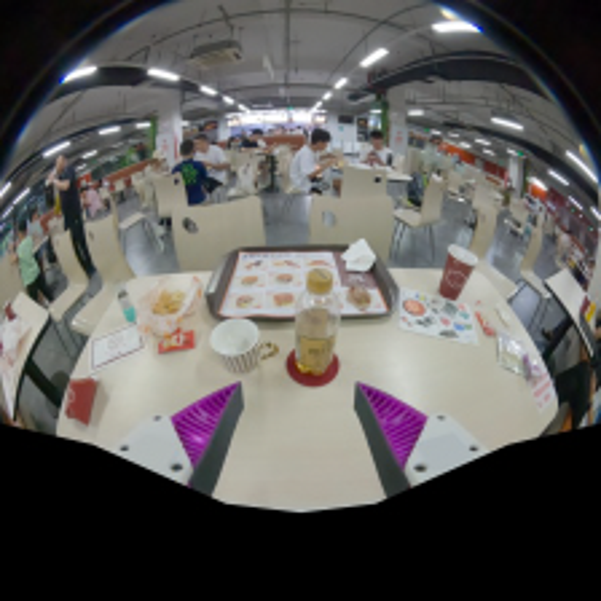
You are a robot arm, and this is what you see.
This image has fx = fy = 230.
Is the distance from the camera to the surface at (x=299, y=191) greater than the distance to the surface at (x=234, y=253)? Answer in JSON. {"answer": true}
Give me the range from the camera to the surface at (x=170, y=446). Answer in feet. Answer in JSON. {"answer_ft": 0.2}
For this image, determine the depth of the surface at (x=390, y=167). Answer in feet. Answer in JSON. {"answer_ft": 7.4}
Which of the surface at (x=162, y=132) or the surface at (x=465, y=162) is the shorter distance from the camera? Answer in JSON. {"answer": "surface at (x=162, y=132)"}
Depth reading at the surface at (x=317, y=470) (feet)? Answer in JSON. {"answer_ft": 0.8}
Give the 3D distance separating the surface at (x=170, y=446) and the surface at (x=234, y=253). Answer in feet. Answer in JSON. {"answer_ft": 2.0}
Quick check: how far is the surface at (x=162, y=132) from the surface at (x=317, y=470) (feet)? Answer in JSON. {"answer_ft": 23.8}
